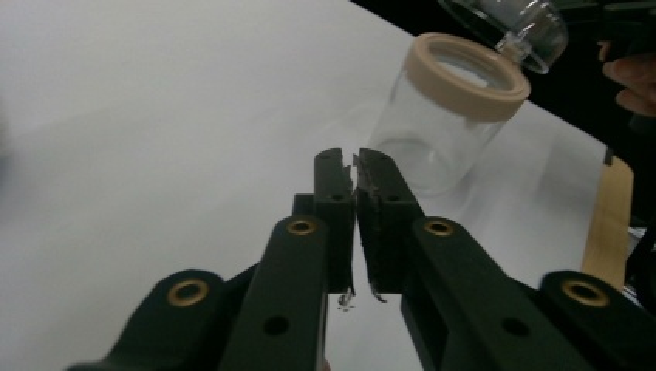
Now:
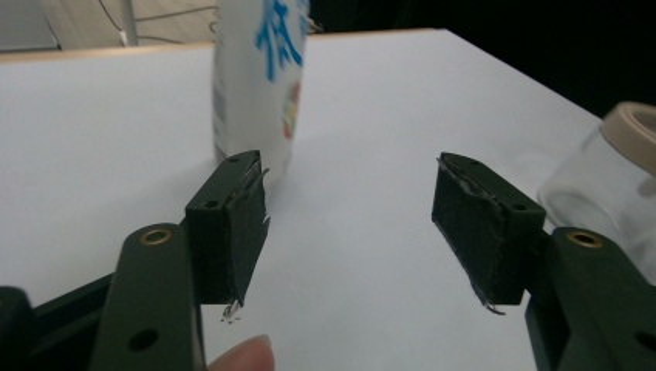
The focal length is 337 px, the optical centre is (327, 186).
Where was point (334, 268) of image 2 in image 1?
[65, 289]
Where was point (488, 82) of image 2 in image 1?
[334, 27]
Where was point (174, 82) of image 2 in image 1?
out of view
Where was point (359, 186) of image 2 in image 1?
[133, 170]
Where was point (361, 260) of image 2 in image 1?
[110, 269]
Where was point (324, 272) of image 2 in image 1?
[44, 299]
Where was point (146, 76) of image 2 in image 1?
out of view
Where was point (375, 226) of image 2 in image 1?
[143, 219]
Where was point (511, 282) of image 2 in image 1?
on the gripper
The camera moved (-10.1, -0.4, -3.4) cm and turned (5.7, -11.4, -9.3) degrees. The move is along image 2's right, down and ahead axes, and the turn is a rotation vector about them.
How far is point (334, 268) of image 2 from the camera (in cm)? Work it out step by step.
In image 1: (65, 289)
Lens distortion: small
Corrected for the turn = (65, 289) rotated by (-5.7, 11.4, 9.3) degrees = (140, 276)
Shift in x = 140 - 334 = -194 px
Pixels from centre = 140 - 327 = -187 px
Depth = (focal length * move right - pixels from centre * move ahead) / shift = (337 * (-10.1) - (-187) * (-3.4)) / (-194) = (-3403.7 - 635.8) / (-194) = -4039.5 / (-194) = 20.8 cm
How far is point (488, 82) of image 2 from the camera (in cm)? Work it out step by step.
In image 1: (334, 27)
Lens distortion: small
Corrected for the turn = (334, 27) rotated by (-5.7, 11.4, 9.3) degrees = (423, 71)
Shift in x = 423 - 488 = -65 px
Pixels from centre = 423 - 327 = 96 px
Depth = (focal length * move right - pixels from centre * move ahead) / shift = (337 * (-10.1) - 96 * (-3.4)) / (-65) = (-3403.7 - (-326.4)) / (-65) = -3077.3 / (-65) = 47.3 cm
